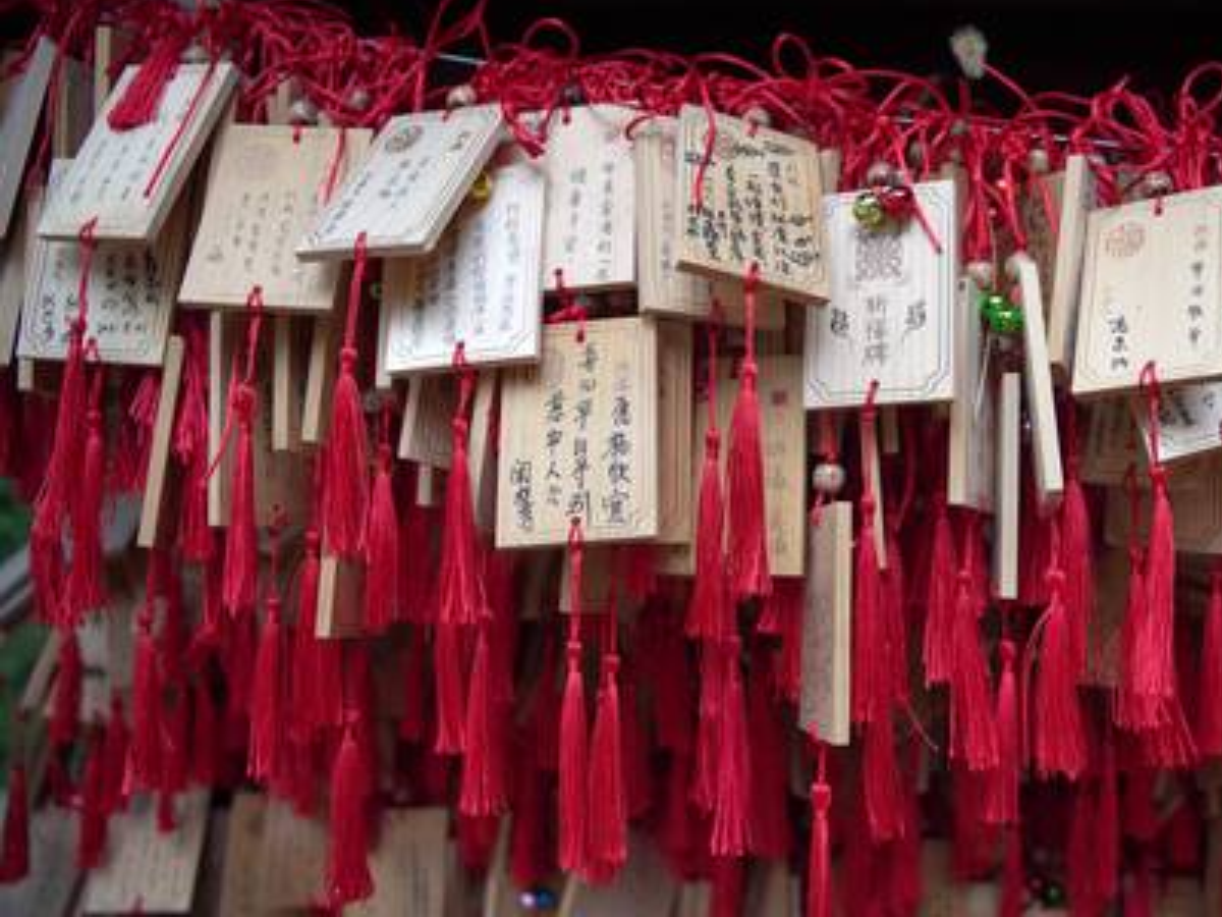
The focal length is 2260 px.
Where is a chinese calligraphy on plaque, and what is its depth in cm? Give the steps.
Location: (887, 307)
Edge pixels: (856, 405), (918, 184)
Apparent size = sqrt((918 - 856)^2 + (405 - 184)^2) = 230 px
Real size: about 8.5 cm
Distance from the camera = focal length * real size / apparent size = 2260 * 8.5 / 230 = 83.5 cm
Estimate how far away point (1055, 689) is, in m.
0.846
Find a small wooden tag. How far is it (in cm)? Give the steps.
Location: (1040, 389)
Edge pixels: (1024, 255), (1052, 508)
Apparent size = sqrt((1052 - 1024)^2 + (508 - 255)^2) = 255 px
Real size: about 9.3 cm
Distance from the camera = focal length * real size / apparent size = 2260 * 9.3 / 255 = 82.4 cm
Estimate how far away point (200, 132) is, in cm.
87.5
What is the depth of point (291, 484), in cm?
89.2
